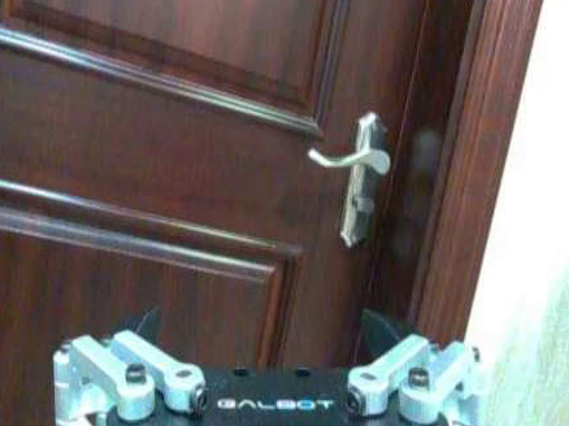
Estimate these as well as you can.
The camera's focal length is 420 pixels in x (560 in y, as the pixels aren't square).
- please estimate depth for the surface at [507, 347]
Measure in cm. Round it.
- Depth: 63 centimeters.
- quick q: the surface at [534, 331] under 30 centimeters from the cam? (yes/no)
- No
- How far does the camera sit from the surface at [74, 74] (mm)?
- Looks like 492 millimeters.
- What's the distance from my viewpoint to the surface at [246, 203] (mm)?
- The depth is 584 millimeters.
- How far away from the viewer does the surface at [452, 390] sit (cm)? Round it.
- The camera is 14 centimeters from the surface at [452, 390].
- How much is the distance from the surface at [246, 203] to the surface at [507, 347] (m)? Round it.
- About 0.39 meters, straight-line.
